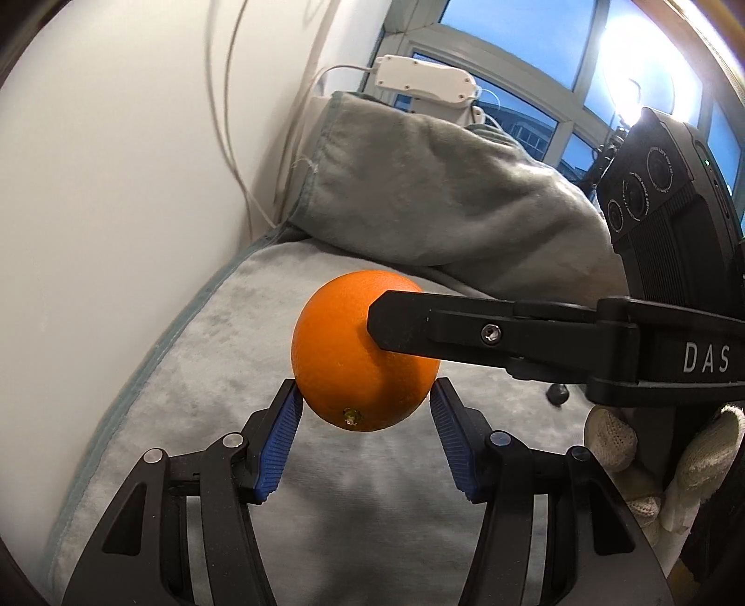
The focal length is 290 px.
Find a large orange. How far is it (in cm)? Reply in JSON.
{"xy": [358, 386], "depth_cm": 9.6}
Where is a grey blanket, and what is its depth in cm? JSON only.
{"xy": [368, 518], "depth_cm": 13.4}
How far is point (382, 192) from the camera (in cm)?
31.6
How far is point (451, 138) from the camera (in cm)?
27.3
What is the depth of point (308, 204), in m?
0.29
